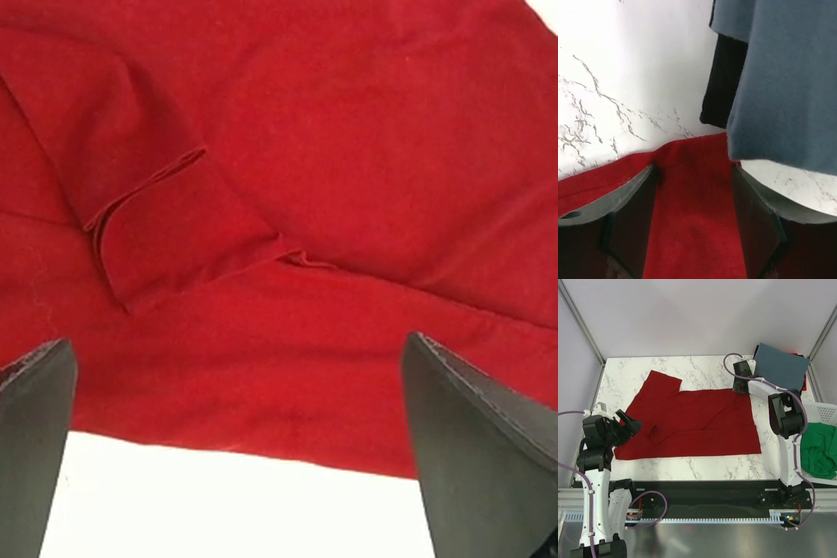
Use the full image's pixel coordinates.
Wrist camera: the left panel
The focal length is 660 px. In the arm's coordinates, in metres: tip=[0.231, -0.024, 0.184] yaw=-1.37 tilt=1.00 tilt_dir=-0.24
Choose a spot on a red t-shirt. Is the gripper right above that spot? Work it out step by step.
Red t-shirt: at (284, 63)
Going straight down, the gripper lands at: (25, 307)
Offset right in the image ≈ 0.145 m
Offset up in the image ≈ 0.132 m
Image right, in the arm's axes = (cos(yaw), sin(yaw)) = (cos(-1.37), sin(-1.37)) = (0.199, -0.980)
Image up, in the arm's axes = (-sin(yaw), cos(yaw)) = (0.980, 0.199)
Move = offset right × image right + offset up × image up = 0.145 × (0.199, -0.980) + 0.132 × (0.980, 0.199) = (0.158, -0.116) m
New position = tip + move = (0.231, -0.024) + (0.158, -0.116) = (0.389, -0.140) m
Length of the move = √(0.158² + (-0.116)²) = 0.196 m
Lined up (within 0.02 m)? 0.196 ≥ 0.02, so no
